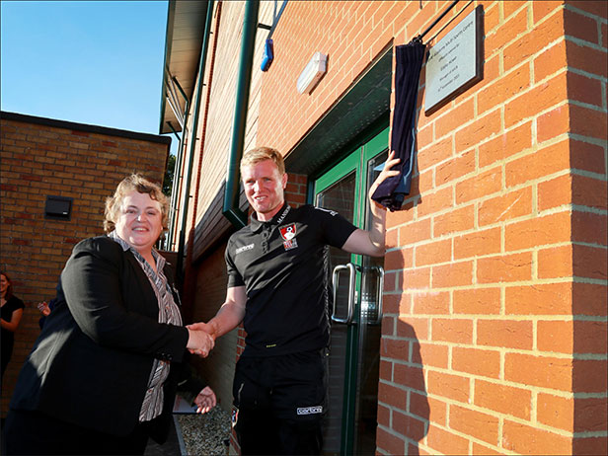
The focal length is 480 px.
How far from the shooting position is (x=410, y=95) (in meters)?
2.05

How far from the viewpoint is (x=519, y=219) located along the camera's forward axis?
4.68 feet

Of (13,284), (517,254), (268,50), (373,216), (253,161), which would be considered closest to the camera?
(517,254)

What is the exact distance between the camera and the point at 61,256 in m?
8.05

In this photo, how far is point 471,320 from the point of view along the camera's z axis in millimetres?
1579

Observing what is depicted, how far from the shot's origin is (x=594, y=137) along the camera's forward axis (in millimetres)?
1335

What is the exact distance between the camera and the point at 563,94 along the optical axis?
1.33 meters

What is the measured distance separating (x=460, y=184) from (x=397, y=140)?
1.46 ft

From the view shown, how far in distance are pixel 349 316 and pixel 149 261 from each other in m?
1.22

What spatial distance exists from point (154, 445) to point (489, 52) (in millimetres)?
5629

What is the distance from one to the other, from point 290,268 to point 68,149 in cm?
742

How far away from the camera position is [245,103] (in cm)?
573

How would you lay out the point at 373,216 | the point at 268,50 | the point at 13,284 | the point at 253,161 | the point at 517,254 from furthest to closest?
the point at 13,284
the point at 268,50
the point at 253,161
the point at 373,216
the point at 517,254

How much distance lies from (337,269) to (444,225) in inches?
54.2

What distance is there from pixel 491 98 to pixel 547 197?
442 mm

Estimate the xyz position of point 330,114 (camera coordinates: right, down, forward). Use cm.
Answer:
(17, -73, 311)

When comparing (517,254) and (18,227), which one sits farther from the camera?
(18,227)

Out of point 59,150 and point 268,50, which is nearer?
point 268,50

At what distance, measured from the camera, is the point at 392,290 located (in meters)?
2.06

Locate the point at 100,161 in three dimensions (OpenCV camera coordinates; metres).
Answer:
(-3.62, -1.18, 8.54)

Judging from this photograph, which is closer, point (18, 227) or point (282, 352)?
point (282, 352)

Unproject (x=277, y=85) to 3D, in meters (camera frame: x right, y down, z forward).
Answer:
(-0.24, -1.30, 4.39)

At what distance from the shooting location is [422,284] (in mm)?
1855
